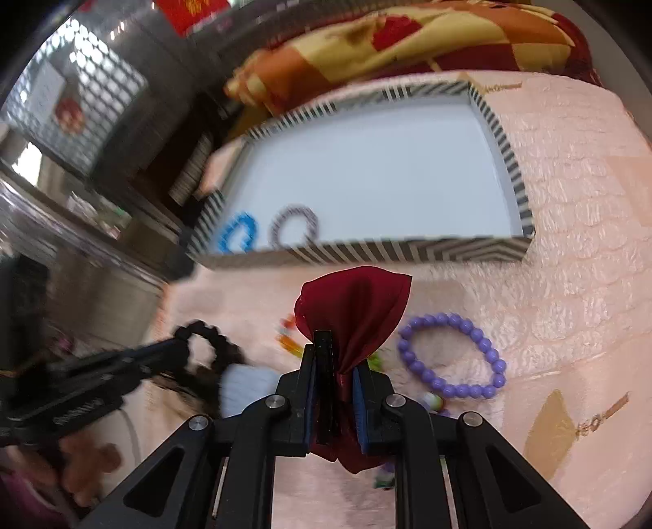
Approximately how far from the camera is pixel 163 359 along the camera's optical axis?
0.139 metres

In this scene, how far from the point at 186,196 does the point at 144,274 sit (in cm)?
168.0

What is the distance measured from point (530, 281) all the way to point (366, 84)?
32.0 cm

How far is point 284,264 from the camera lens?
0.748 feet

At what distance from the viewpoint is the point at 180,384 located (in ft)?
0.575

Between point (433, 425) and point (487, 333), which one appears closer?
point (433, 425)

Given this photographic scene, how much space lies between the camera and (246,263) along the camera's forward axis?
0.241 meters

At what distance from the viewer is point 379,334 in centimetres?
10.6

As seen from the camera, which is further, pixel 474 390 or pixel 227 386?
pixel 227 386

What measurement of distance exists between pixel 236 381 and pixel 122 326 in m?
2.284

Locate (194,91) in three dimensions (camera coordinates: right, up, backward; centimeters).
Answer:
(-38.8, 56.9, -47.8)

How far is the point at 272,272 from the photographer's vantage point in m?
0.238

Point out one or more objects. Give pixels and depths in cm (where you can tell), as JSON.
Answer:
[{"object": "dark red bow hair clip", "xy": [359, 305], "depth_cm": 10.7}, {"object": "purple bead bracelet", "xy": [452, 354]}]

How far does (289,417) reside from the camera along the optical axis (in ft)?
0.252

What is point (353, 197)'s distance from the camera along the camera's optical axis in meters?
0.227

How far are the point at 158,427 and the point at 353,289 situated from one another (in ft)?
1.072

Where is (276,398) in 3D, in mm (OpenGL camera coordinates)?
(-19, -39, -82)

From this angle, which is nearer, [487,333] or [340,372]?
[340,372]
